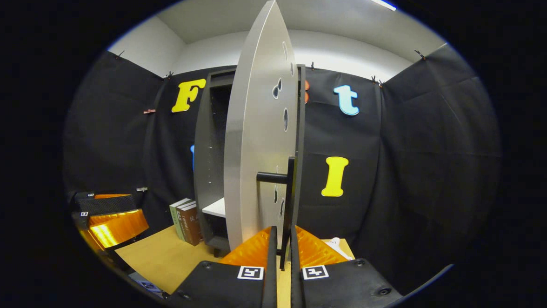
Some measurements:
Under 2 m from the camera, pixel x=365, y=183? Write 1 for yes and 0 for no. 1
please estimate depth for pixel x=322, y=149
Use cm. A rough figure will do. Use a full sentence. From where the picture was taken, pixel x=322, y=149 is about 91 cm away.
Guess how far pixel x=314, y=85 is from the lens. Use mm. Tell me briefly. Pixel x=314, y=85 appears at a camera distance of 887 mm.
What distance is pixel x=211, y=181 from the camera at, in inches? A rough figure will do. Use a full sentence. The estimated depth of pixel x=211, y=181 from the camera is 20 in.
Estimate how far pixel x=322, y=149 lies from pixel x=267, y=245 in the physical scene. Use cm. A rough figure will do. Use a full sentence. In the real scene, pixel x=267, y=245 and pixel x=322, y=149 are separated by 88 cm, point to point.
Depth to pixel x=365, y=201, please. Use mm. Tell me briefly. Pixel x=365, y=201 is at a depth of 889 mm.
